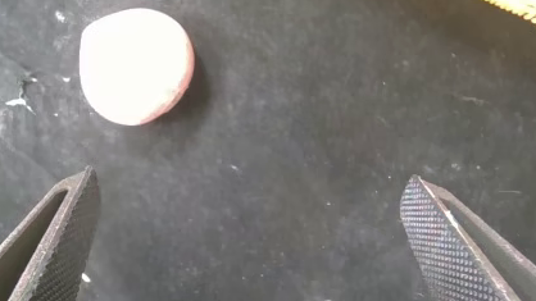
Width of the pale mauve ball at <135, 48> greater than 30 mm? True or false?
true
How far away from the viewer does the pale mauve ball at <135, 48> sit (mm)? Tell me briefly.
That's 238 mm.
